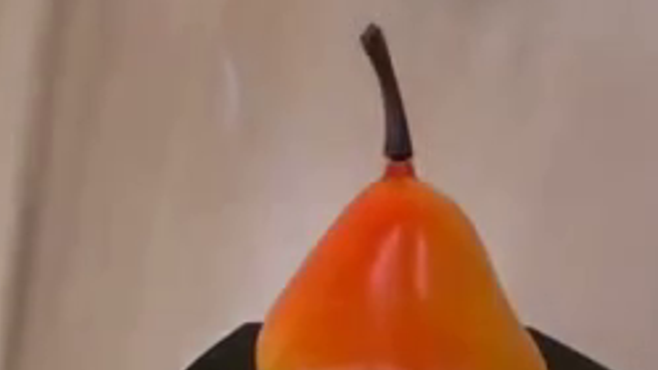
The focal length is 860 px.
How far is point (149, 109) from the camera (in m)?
0.15
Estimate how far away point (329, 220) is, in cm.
15.6
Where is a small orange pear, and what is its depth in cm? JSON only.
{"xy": [402, 366], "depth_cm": 7.6}
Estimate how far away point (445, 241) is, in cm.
8.1
